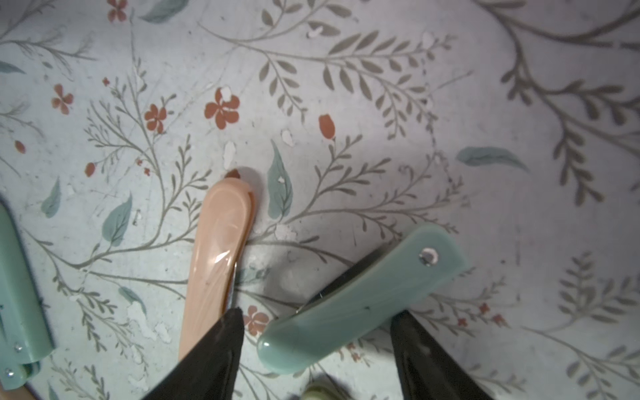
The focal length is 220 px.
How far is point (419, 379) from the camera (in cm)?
7.8
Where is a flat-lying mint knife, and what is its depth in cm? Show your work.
Pixel: (405, 270)
Opposite edges: (260, 360), (453, 240)
Span in pixels = √((453 − 260)² + (360 − 240)²) = 227 px
Actual span ≈ 9.6 cm
Depth = focal length × actual span / span in pixels = 220 × 9.6 / 227 = 9.3 cm
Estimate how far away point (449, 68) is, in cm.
8.4
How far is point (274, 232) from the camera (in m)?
0.11
